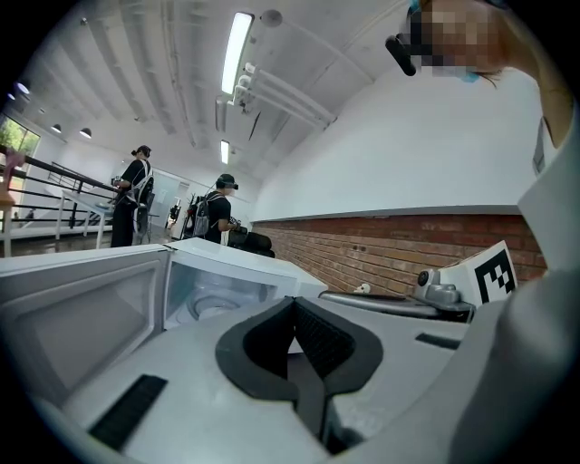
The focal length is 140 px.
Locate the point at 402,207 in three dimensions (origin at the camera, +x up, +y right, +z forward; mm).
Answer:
(117, 580, 592)

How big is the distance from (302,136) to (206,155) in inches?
139.70

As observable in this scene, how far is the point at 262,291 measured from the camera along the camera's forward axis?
1.596ft

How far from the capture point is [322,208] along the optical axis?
124.3cm

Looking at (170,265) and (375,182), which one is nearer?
(170,265)

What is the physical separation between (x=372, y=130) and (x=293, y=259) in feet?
5.13

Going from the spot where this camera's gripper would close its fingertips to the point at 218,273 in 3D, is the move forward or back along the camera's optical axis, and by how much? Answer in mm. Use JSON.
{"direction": "forward", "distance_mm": 192}

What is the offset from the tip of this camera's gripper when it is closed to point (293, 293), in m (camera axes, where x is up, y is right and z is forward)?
(-0.121, -0.002, 0.250)

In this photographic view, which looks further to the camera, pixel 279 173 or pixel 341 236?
pixel 279 173

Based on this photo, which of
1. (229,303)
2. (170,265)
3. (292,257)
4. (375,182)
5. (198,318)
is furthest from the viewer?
(292,257)

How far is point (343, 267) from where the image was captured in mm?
988

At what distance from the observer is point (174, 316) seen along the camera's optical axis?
278 millimetres

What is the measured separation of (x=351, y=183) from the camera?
3.249 ft

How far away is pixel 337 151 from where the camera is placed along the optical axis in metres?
1.27

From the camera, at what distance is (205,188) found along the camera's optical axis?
406.7 centimetres

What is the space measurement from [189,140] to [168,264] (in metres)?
5.28

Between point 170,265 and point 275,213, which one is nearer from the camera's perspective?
point 170,265

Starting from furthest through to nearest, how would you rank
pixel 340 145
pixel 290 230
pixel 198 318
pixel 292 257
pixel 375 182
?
pixel 290 230 → pixel 292 257 → pixel 340 145 → pixel 375 182 → pixel 198 318

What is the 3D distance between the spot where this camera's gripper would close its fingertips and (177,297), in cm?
46.9

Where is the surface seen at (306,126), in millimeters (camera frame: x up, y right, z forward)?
(1849, 280, 2084)

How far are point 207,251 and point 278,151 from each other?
3.34 metres

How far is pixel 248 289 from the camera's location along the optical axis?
576mm

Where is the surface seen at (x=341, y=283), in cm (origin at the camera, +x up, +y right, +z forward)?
(-39.6, 37.5, 95.4)

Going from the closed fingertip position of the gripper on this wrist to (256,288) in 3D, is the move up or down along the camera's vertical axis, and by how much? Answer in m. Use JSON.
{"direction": "down", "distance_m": 0.207}

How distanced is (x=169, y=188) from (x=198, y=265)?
509.7 centimetres

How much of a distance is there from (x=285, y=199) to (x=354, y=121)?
1466mm

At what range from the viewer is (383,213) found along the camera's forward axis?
75.3cm
